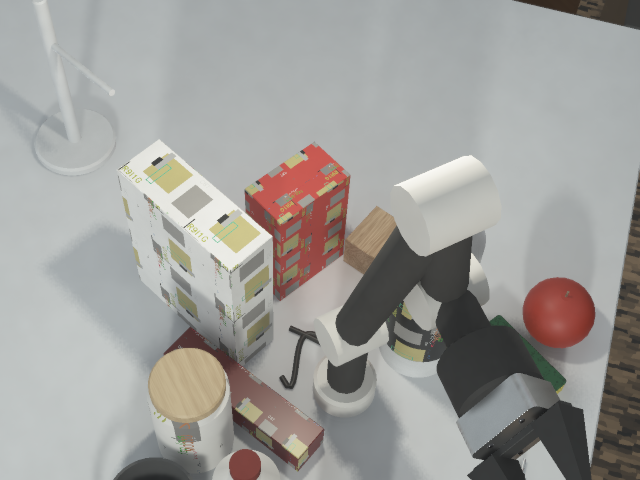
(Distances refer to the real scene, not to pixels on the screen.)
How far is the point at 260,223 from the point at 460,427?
16.26 inches

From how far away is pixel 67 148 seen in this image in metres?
1.36

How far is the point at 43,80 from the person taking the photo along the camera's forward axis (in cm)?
144.1

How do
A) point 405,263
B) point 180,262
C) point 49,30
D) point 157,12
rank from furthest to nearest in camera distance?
point 157,12 → point 49,30 → point 180,262 → point 405,263

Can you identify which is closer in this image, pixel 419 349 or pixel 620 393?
pixel 419 349

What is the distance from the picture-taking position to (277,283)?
4.060 feet

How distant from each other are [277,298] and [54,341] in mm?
265

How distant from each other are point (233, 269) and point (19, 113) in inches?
20.85

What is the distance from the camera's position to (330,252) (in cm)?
127.2

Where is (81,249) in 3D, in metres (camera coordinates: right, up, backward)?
(-0.292, -0.012, -1.296)

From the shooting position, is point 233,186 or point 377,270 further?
point 233,186

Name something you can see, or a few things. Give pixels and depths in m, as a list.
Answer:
- jar (191, 409): 1.027 m

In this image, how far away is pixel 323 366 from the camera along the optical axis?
118.3 cm

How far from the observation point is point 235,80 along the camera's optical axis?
1452mm

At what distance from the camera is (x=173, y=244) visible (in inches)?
43.44

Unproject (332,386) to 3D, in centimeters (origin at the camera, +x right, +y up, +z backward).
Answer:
(1.4, -16.1, -116.4)

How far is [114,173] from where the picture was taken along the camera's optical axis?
136.0cm

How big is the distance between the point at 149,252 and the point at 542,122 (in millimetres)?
577
